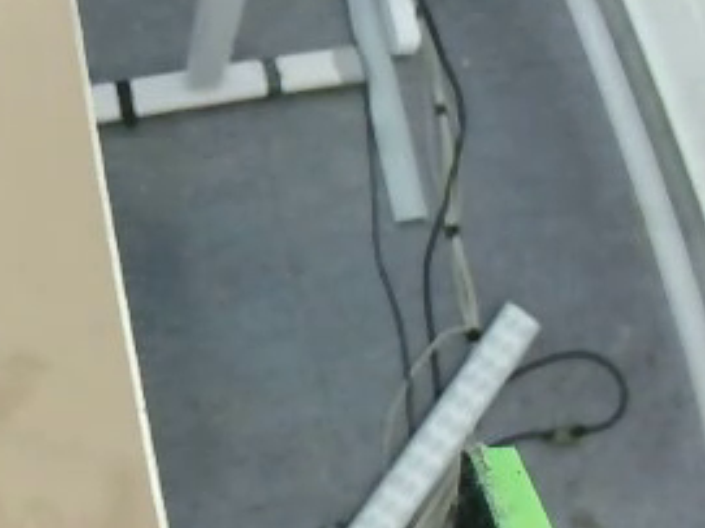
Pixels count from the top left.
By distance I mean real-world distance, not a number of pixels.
range the spot at pixel <225, 198> to the spot at pixel <513, 336>	47cm
distance from camera to the spot at pixel <27, 24>	44cm
depth reading for the spot at pixel <225, 198>	138cm
depth of the spot at pixel <235, 521>	126cm
depth at the spot at pixel <204, 357>	131cm
range the spot at pixel <539, 336> to the spot at pixel <235, 521>	53cm
